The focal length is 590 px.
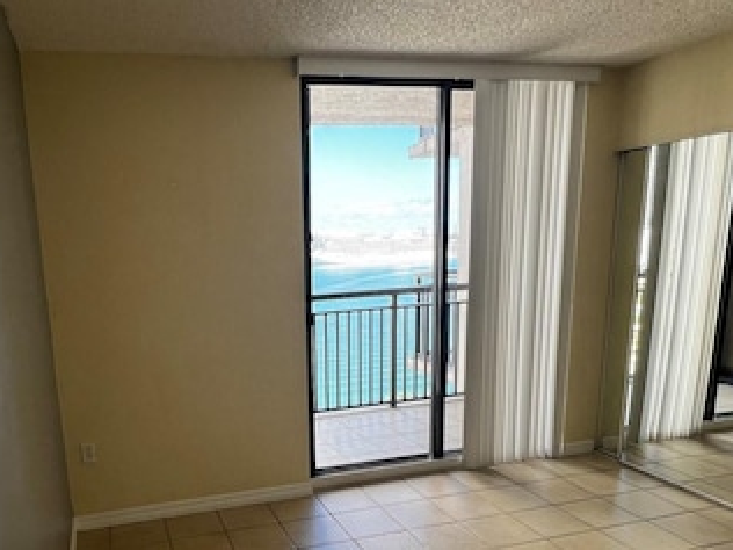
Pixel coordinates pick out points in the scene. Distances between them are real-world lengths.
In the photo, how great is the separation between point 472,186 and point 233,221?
1.40m

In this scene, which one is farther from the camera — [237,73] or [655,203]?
[655,203]

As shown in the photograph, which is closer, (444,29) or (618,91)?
(444,29)

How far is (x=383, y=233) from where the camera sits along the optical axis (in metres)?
4.34

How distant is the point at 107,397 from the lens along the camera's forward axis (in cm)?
277

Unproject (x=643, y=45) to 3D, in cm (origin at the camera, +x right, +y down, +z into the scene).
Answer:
(132, -110, 355)

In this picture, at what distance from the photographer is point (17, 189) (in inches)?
82.4

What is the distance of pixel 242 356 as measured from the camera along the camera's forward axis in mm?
3072

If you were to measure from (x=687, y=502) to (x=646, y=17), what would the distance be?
2404 millimetres

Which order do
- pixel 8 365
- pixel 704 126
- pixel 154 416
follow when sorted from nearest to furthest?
pixel 8 365
pixel 154 416
pixel 704 126

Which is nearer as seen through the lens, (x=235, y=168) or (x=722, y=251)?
(x=235, y=168)

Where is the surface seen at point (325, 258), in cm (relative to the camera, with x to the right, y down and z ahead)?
(-29, -7, 368)

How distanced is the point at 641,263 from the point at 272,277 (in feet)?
7.32

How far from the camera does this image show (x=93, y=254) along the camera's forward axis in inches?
107

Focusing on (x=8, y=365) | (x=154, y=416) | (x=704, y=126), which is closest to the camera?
(x=8, y=365)

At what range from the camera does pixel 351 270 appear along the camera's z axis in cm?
445

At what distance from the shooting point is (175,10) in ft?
7.75

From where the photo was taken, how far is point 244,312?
306cm

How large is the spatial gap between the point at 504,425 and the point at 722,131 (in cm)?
188

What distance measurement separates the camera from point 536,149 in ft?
12.4

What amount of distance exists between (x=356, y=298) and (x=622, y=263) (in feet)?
5.60

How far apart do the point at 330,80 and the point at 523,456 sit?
254 centimetres

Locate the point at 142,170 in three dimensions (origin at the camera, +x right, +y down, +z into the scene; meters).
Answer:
(-1.10, -0.49, 2.81)
